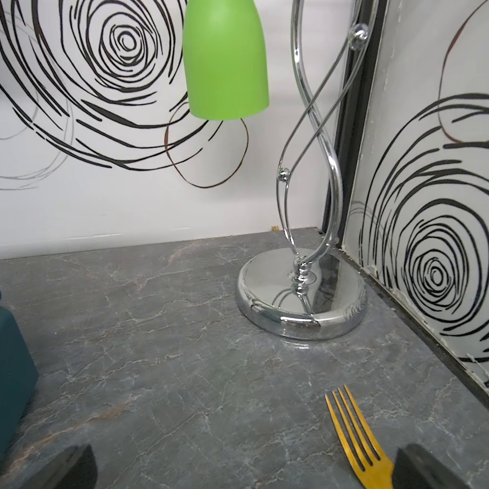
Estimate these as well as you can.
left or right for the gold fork right
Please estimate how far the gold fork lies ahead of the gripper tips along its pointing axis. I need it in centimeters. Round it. 9
